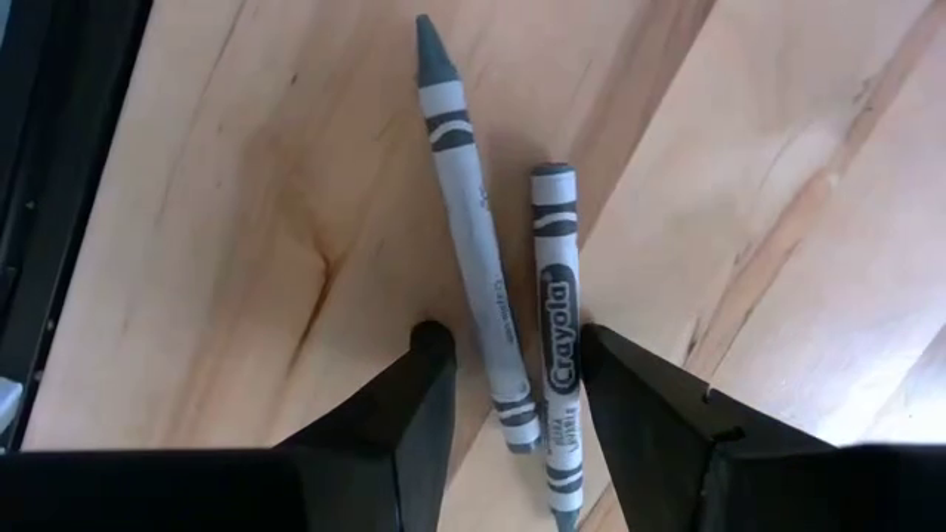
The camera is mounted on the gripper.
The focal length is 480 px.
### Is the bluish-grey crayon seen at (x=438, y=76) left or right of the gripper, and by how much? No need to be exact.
2cm to the left.

